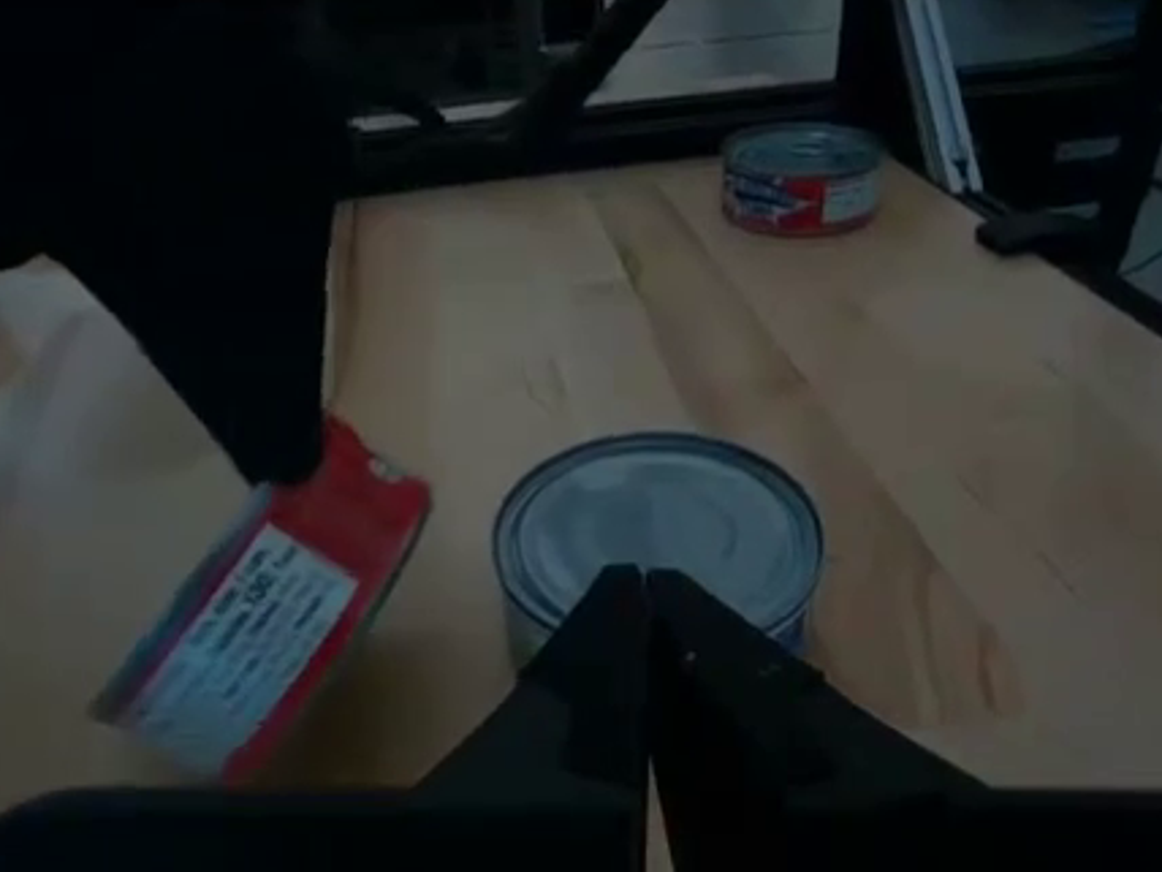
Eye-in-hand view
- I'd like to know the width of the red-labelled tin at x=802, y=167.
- Something like 3.0 in.
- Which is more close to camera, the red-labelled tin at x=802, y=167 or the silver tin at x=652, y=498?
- The closer one is the silver tin.
